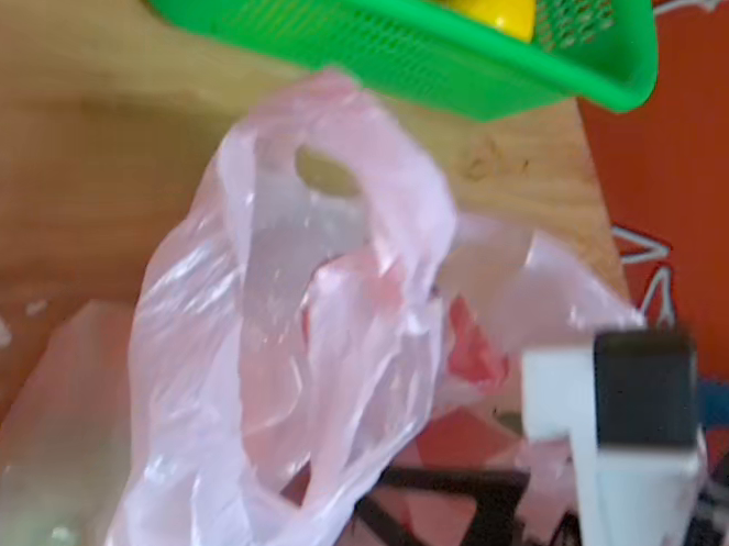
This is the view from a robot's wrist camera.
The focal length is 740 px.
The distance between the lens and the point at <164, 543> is 0.18 m.
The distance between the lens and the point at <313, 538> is 0.21 m.
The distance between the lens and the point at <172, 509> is 0.18 m.
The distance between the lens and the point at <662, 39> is 0.78 m.
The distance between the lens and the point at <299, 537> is 0.20 m.
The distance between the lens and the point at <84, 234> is 0.32 m.
